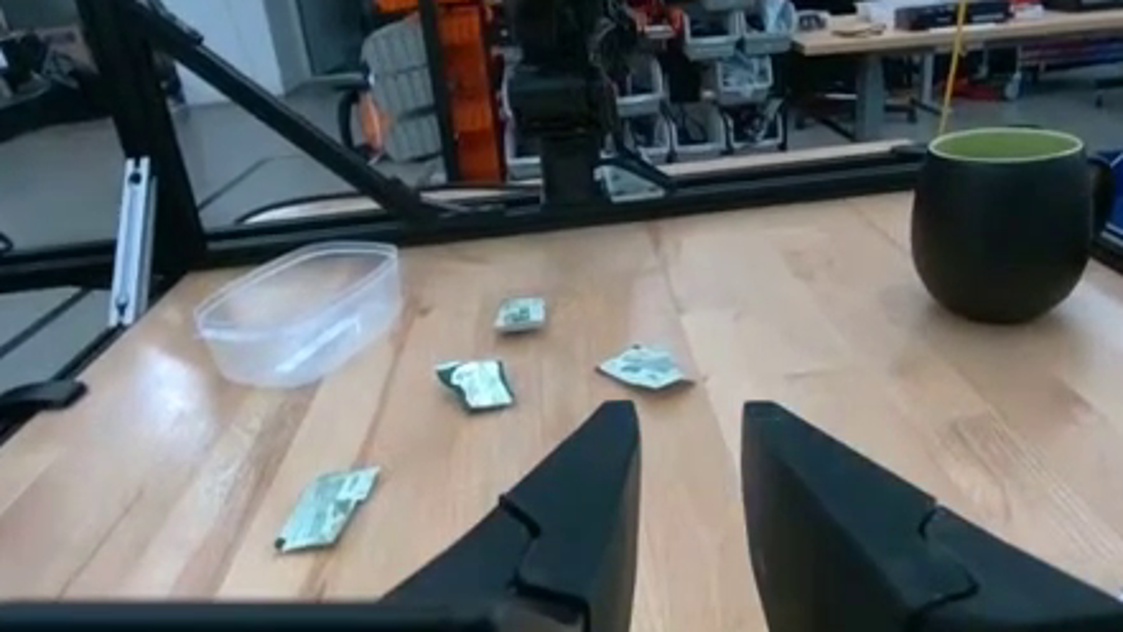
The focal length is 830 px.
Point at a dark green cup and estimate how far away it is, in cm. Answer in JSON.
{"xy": [1017, 197], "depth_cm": 46.2}
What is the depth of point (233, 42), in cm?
525.0
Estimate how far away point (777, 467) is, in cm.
8.7
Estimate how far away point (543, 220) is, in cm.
75.2
